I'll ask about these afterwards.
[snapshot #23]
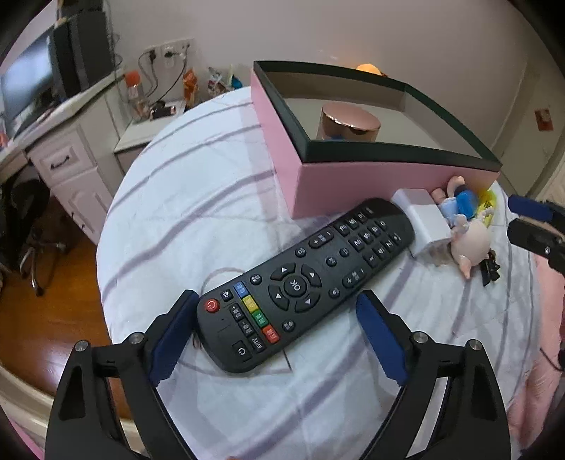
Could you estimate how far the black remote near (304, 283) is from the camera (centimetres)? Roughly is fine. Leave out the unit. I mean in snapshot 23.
11

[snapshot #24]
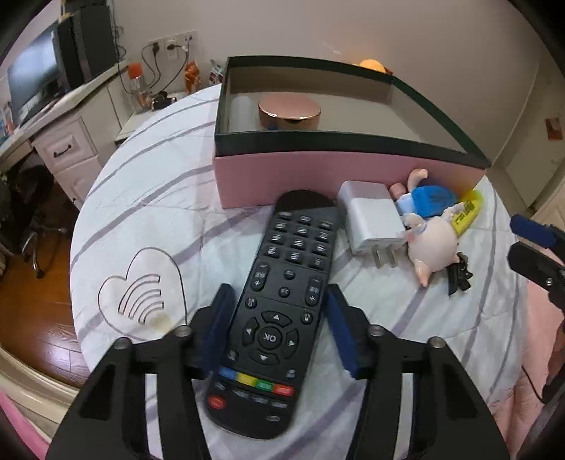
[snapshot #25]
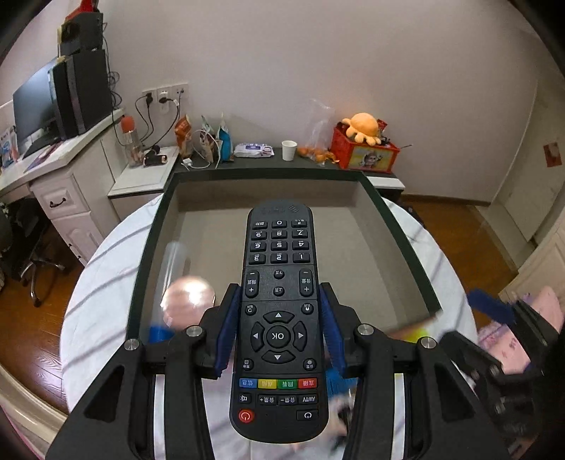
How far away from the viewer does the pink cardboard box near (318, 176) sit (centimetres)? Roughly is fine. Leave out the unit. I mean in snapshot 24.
14

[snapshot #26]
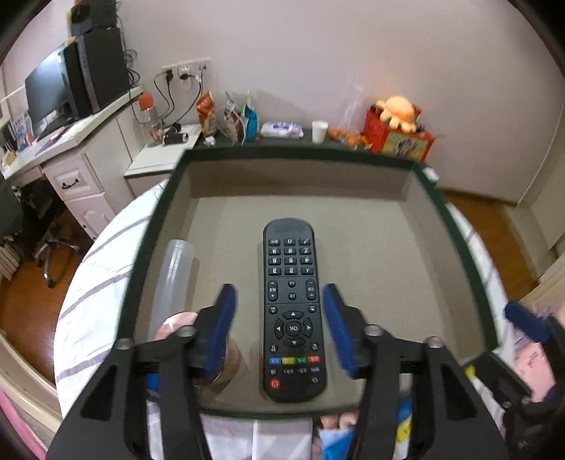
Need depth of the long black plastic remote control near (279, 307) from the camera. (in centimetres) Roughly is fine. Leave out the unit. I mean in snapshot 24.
10

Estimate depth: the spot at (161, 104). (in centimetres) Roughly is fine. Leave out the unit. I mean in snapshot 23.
81

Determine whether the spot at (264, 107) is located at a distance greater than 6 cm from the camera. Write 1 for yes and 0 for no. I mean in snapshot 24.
1

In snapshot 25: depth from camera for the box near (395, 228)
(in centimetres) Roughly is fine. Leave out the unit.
24

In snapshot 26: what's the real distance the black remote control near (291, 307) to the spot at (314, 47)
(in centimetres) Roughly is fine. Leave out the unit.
103

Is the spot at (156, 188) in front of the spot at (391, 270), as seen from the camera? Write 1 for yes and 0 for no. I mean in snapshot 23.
0

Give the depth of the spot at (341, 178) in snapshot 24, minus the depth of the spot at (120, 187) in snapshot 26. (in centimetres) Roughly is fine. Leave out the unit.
-58

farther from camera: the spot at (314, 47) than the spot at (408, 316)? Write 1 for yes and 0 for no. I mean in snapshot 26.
1

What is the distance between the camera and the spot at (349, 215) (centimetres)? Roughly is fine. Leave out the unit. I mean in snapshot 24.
14

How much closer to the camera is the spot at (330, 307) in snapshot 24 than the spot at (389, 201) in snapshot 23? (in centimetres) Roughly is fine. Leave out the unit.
5

